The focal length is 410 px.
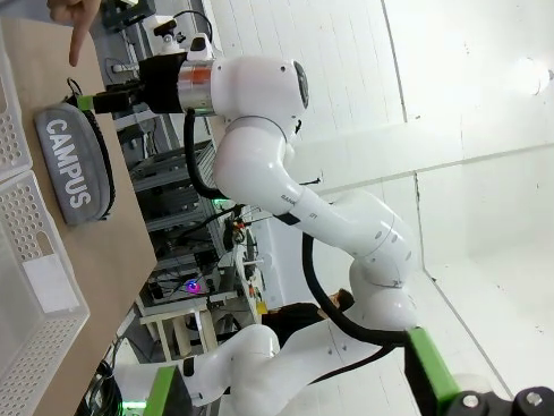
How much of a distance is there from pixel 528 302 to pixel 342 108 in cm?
258.5

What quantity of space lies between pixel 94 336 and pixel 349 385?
9.503 feet

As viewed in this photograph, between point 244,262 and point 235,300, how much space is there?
39.2 centimetres

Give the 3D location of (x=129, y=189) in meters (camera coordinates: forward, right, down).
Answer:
(0.929, -0.346, -0.046)

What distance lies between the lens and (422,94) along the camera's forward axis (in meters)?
3.799

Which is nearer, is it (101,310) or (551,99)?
(101,310)

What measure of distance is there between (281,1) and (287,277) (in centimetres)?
251.3

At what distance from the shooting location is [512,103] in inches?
147.46

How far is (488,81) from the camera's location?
3.686m

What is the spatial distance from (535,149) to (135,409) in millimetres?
4550

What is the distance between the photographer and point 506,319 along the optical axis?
3.228 m

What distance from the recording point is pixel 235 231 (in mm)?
2907

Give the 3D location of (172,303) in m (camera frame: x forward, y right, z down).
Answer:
(2.825, -0.747, 0.673)

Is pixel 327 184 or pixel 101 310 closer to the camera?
pixel 101 310

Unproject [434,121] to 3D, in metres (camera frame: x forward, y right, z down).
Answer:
(3.889, 1.576, -0.884)

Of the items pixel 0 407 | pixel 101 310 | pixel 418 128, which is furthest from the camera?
pixel 418 128

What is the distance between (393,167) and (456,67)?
1.217m

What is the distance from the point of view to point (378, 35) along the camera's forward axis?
3.616 meters

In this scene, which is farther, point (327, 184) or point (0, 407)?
point (327, 184)

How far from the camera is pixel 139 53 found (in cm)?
347.4

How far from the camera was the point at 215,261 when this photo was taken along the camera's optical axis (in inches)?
111.13

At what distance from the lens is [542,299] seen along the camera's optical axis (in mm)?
3254

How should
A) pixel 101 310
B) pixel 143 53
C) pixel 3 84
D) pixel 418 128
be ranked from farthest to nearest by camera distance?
pixel 418 128, pixel 143 53, pixel 101 310, pixel 3 84
